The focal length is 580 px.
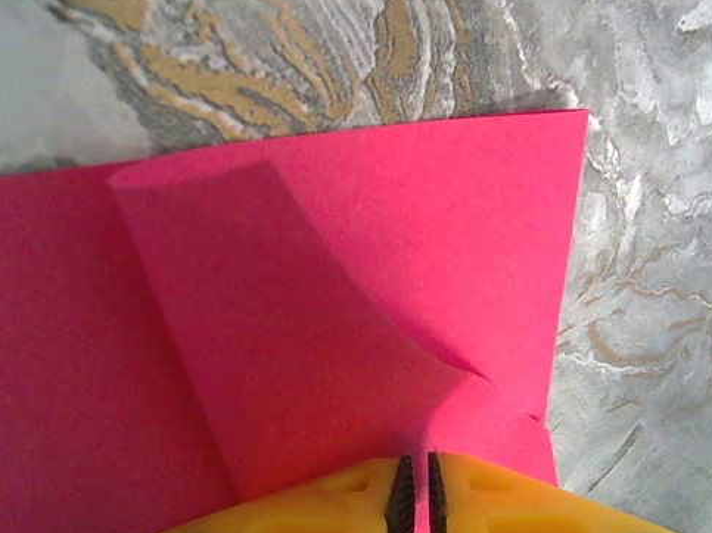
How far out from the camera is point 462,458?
0.084m

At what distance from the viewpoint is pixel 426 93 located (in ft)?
0.241

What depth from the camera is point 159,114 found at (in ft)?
0.184

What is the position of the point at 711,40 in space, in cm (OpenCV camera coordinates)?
(7.3, -4.6, 11.1)

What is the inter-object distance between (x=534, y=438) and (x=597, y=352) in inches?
0.95

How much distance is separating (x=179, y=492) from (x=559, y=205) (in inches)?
2.81

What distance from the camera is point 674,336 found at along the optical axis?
143 millimetres

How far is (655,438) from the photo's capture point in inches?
6.14

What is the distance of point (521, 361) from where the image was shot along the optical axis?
10.3 cm

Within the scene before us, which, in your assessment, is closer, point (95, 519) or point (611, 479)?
point (95, 519)

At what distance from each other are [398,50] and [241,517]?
5.8cm

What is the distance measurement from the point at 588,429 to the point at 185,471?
9.6 centimetres

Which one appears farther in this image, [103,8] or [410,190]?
[410,190]

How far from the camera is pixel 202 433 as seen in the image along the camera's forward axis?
69 mm

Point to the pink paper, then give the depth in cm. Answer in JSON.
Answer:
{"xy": [370, 268], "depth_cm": 7.7}

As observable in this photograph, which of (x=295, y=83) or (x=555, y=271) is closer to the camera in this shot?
(x=295, y=83)

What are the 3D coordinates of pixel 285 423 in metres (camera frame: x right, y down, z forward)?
(-0.009, 0.020, 0.076)

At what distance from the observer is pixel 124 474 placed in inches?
2.58
